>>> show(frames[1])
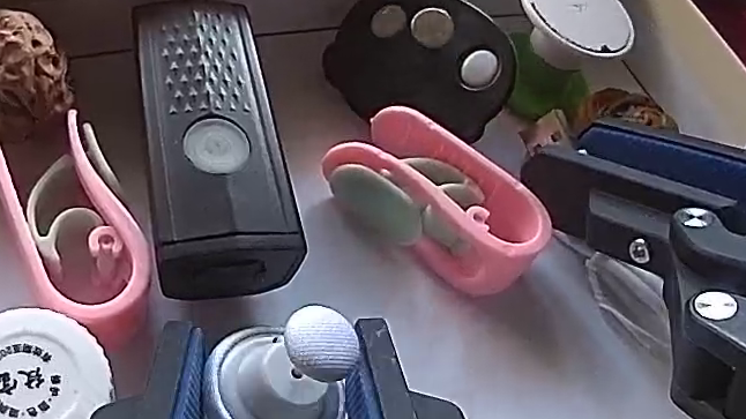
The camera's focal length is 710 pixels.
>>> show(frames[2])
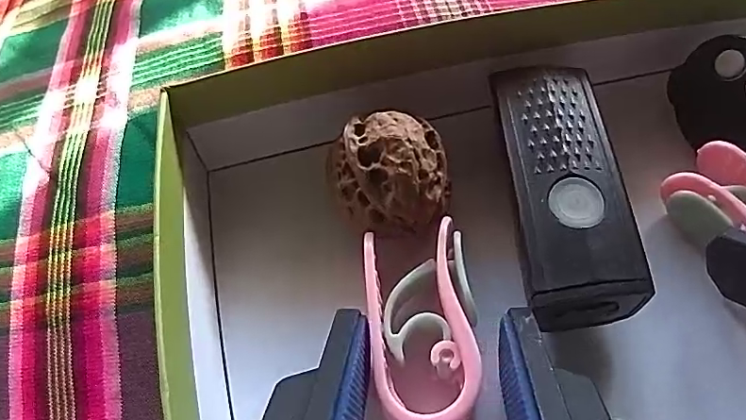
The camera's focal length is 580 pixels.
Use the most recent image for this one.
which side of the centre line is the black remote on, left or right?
right

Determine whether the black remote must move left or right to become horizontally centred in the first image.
right

